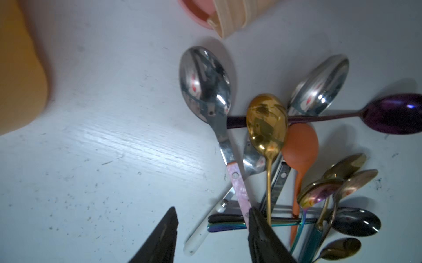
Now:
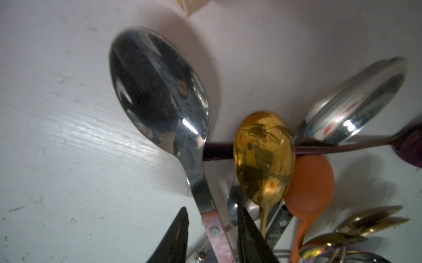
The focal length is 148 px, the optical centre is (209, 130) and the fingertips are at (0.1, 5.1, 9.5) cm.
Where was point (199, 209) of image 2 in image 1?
[225, 160]
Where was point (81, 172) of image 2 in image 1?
[148, 136]
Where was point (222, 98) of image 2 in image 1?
[238, 87]
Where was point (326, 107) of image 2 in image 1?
[304, 87]
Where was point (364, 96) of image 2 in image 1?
[325, 78]
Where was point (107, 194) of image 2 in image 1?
[163, 153]
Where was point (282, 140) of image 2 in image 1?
[280, 117]
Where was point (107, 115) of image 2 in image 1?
[169, 99]
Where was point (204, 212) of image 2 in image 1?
[228, 162]
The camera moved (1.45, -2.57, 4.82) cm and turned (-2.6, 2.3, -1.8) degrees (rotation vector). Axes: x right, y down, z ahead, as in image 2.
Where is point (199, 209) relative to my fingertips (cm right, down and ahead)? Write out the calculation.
Match in image 1: (225, 160)
Lens distortion: small
With the camera's turn undone = (225, 160) rotated by (2.6, -2.3, 1.8) degrees = (218, 153)
Disparity in y = 153 − 209 = -56 px
Pixels from centre = 153 − 130 = 23 px
Depth = (focal length × move down − pixels from centre × move ahead) ÷ disparity = (148 × (-2.57) − 23 × 4.82) ÷ (-56) = (-380.36 − 110.86) ÷ (-56) = -491.22 ÷ (-56) = 8.8 cm
Right of the camera ≈ -0.6 cm
Down from the camera ≈ 4.4 cm
Offset = (right, down, depth) − fingertips = (-0.6, 4.4, 8.8) − (0.1, 5.1, 9.5) = (-0.7, -0.7, -0.7) cm
If I closed now, would that point be between the fingertips? yes
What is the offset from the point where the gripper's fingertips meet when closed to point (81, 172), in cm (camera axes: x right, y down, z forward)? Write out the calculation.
Match in image 1: (148, 136)
Lens distortion: small
With the camera's turn undone = (148, 136) rotated by (2.6, -2.3, 1.8) degrees = (141, 127)
Disparity in x = 141 − 81 = 60 px
Pixels from centre = 141 − 209 = -68 px
Depth = (focal length × move right − pixels from centre × move ahead) ÷ disparity = (148 × 1.45 − (-68) × 4.82) ÷ 60 = (214.6 − (-327.76)) ÷ 60 = 542.36 ÷ 60 = 9.0 cm
Right of the camera ≈ -7.9 cm
Down from the camera ≈ 2.4 cm
Offset = (right, down, depth) − fingertips = (-7.9, 2.4, 9.0) − (0.1, 5.1, 9.5) = (-8.0, -2.7, -0.5) cm
If I closed now, would that point be between the fingertips? no
